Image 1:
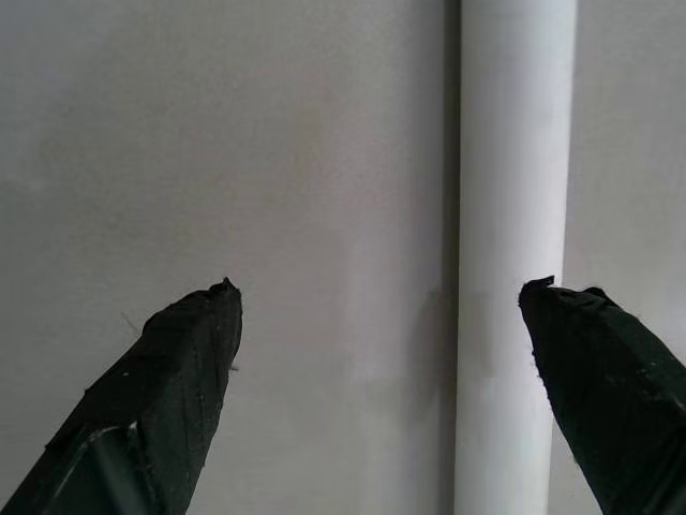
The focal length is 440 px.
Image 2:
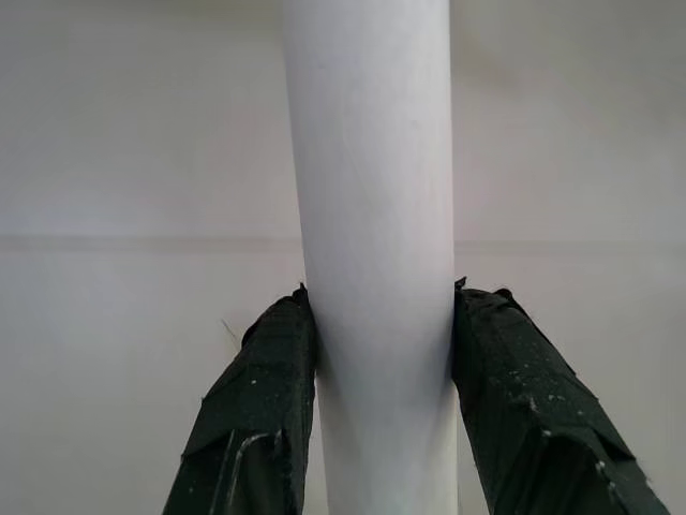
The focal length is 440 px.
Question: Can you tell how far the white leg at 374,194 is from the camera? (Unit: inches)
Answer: Approx. 3.0 inches.

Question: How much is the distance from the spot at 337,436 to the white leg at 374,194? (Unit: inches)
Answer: Approx. 2.1 inches.

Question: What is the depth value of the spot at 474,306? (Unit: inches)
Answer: Approx. 3.3 inches.

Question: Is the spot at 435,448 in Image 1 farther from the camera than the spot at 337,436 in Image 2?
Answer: Yes.

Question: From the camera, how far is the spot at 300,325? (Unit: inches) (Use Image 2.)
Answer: Approx. 3.2 inches.

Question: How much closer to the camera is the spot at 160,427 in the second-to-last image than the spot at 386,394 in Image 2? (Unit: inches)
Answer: 0.9 inches.

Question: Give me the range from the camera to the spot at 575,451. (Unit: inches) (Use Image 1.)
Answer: Approx. 3.1 inches.

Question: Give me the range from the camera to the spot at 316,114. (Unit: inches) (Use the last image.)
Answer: Approx. 3.0 inches.

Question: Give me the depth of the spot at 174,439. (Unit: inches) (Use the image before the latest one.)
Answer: Approx. 2.7 inches.

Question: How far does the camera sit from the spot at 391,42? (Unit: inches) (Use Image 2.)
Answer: Approx. 2.8 inches.

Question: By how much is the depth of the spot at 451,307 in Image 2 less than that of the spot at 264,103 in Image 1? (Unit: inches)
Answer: 1.6 inches.

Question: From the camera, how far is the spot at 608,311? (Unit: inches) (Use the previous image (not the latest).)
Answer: Approx. 3.1 inches.

